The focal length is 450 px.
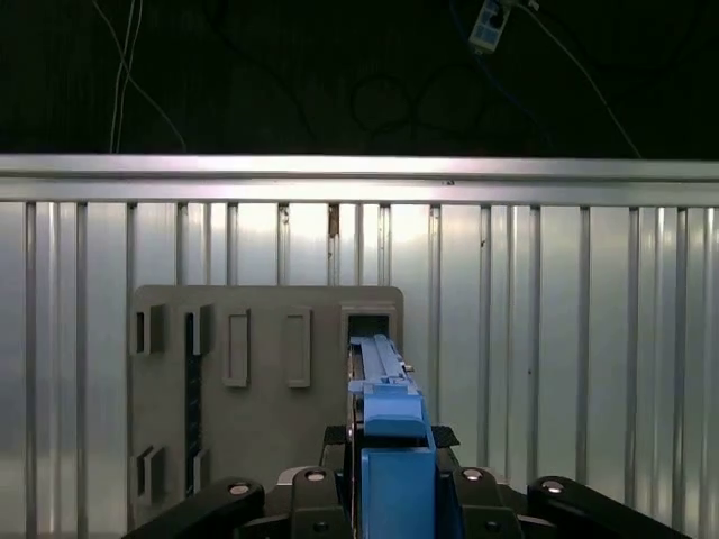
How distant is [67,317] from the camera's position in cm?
35.0

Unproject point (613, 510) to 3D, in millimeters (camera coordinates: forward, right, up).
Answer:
(101, 59, -54)

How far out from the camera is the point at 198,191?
0.351 meters

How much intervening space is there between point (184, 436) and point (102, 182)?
0.207 metres

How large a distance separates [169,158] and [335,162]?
0.131 meters

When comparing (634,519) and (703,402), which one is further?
(703,402)

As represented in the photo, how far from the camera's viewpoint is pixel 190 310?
0.319 meters

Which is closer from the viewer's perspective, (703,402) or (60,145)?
(703,402)

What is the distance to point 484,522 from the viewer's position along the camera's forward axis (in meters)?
0.093

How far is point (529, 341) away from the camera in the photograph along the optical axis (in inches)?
14.05

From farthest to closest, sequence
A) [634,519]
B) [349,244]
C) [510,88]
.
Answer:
[510,88]
[349,244]
[634,519]

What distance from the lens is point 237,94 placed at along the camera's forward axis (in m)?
1.180

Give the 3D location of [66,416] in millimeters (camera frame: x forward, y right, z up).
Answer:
(351, -231, -113)

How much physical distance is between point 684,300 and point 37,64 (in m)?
1.515

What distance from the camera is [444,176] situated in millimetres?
352

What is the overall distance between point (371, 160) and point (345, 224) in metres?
0.054

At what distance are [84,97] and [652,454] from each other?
141.8 centimetres

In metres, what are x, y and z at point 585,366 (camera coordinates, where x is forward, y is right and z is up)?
(0.357, 0.184, -0.074)

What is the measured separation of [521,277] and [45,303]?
379 millimetres

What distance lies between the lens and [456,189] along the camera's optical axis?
0.352 metres

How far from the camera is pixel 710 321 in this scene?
14.01 inches

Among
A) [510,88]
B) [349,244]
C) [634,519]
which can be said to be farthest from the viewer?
[510,88]

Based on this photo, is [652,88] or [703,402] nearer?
[703,402]
